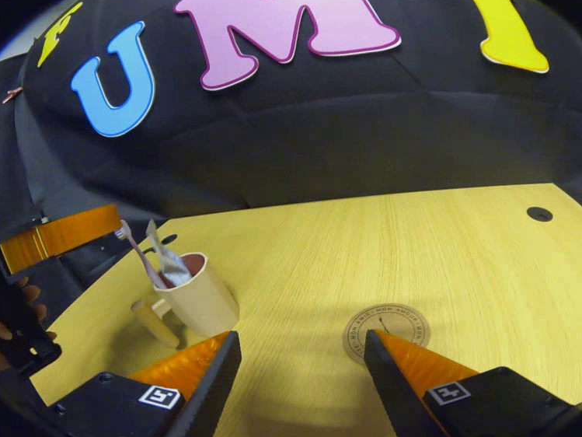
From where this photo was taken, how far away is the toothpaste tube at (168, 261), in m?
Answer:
0.239 meters
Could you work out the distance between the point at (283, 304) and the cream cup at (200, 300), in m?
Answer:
0.104 meters
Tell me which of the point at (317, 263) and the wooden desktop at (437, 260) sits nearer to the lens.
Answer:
The wooden desktop at (437, 260)
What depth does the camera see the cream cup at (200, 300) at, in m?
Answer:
0.237 meters
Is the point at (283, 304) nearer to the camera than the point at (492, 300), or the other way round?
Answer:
The point at (492, 300)
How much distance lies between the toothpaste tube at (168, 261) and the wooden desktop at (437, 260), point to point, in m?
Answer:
0.321 meters
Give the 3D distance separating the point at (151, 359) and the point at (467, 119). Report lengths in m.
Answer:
0.636 meters
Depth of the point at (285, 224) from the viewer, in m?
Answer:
0.495 meters
